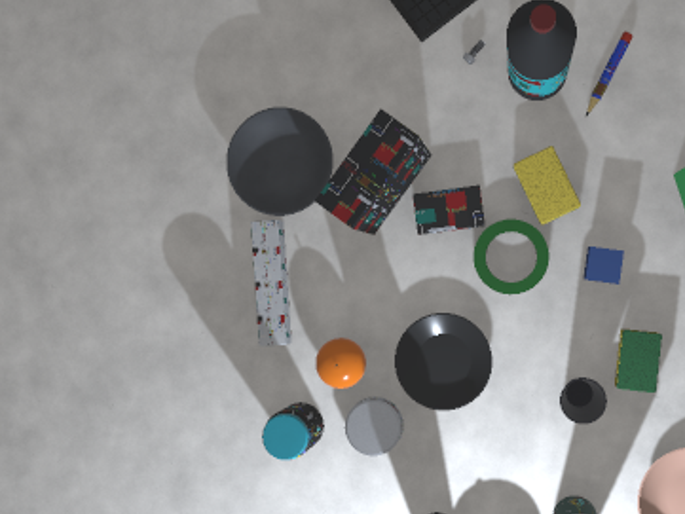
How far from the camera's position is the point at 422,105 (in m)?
1.499

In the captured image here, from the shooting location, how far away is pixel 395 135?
1.293 meters

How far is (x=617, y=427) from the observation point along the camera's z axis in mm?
1439

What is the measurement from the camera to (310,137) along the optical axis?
1.514 m

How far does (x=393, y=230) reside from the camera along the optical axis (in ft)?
4.930

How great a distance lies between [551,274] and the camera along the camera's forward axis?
1.460m

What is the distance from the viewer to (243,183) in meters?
1.520
